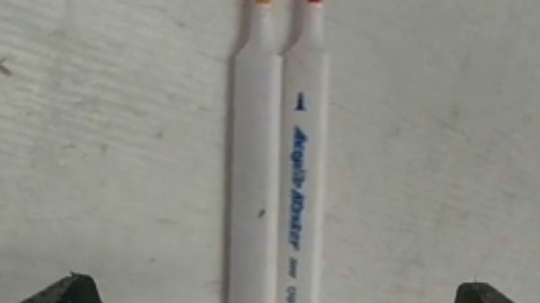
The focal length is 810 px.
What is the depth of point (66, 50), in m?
0.183
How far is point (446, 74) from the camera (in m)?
0.258
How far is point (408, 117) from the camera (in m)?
0.250
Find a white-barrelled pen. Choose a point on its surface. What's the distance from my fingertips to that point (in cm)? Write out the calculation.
Where the fingertips would meet: pixel (272, 299), depth ≈ 14.9 cm
White-barrelled pen: pixel (256, 103), depth ≈ 21.3 cm
Ahead = object depth − fingertip depth = 21.3 − 14.9 = 6.4 cm
Right of the fingertips ≈ -0.7 cm
Down from the fingertips ≈ -4.4 cm
Total distance = √(ahead² + right² + down²) = √(6.4² + (-0.7)² + (-4.4)²) = 7.8 cm
